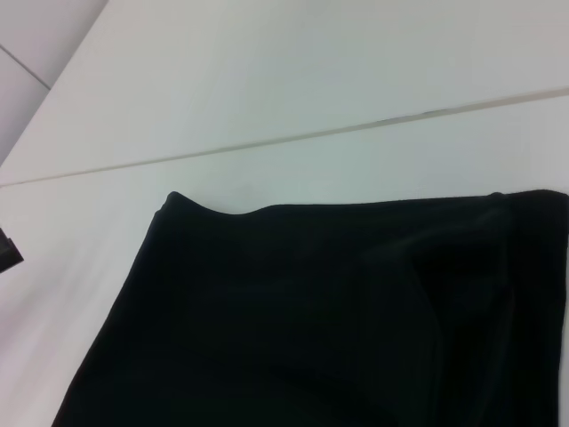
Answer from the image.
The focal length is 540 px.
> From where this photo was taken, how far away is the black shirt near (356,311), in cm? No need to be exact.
29 centimetres
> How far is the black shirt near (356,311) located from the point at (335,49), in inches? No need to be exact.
10 inches
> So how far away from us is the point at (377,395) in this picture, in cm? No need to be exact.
26 centimetres
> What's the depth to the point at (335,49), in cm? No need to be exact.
45 centimetres
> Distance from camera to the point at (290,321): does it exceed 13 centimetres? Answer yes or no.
yes
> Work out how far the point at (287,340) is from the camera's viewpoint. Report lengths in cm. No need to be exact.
31 centimetres
